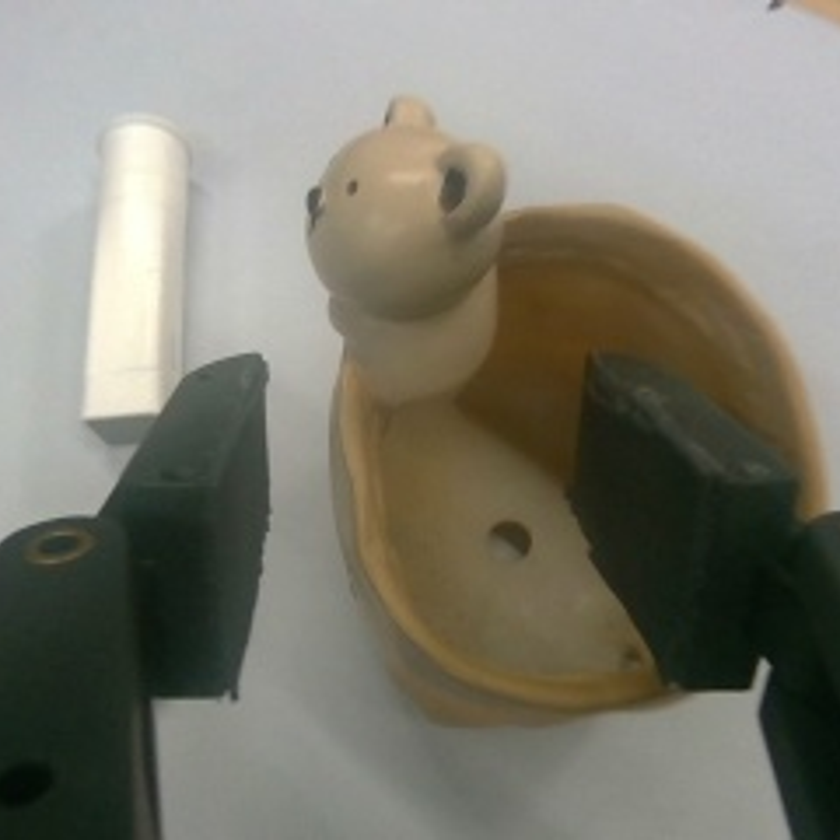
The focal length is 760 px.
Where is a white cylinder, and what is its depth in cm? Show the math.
Pixel: (138, 327)
Edges: (93, 276), (180, 280)
Size in the image = sqrt((180 - 93)^2 + (280 - 276)^2) = 87 px
Actual size: about 2.1 cm
Distance from the camera = focal length * actual size / size in the image = 760 * 2.1 / 87 = 18.3 cm
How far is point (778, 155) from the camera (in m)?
0.223
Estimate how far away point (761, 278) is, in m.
0.205
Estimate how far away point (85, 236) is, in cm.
22.2
